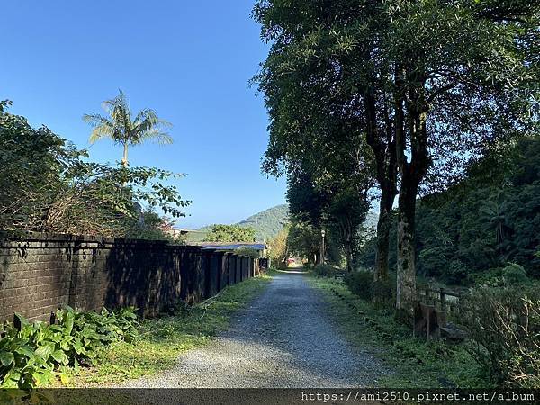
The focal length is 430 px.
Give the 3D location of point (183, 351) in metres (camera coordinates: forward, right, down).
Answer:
(6.74, -1.36, 2.33)

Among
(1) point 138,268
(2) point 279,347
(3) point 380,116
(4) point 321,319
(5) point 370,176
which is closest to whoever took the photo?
(2) point 279,347

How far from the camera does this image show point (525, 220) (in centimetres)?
3231

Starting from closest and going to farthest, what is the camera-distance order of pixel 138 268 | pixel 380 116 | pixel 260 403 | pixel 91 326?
pixel 260 403
pixel 91 326
pixel 138 268
pixel 380 116

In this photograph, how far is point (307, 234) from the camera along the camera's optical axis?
59.8m

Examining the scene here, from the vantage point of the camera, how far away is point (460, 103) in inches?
451

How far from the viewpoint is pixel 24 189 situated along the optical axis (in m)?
6.20

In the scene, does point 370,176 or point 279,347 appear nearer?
point 279,347

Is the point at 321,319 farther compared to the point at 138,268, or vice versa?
the point at 321,319

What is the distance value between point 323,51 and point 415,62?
67.5 inches

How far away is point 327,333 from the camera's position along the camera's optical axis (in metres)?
8.97

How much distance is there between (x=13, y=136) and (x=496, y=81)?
8.44 meters

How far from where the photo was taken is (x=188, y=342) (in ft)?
24.2

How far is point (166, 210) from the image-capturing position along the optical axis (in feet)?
29.6

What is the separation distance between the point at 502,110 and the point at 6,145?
10445mm

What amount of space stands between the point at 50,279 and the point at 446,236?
3566cm

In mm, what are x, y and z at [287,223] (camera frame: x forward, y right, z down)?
(76938, 3131, 3773)

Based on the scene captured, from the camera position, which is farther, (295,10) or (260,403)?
(295,10)

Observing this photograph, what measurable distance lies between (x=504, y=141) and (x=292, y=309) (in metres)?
7.56

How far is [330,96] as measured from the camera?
10195 millimetres

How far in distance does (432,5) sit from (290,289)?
17.1 meters

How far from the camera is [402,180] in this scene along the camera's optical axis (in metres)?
10.3

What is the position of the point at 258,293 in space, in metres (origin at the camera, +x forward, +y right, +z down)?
(18.75, -0.49, 3.97)
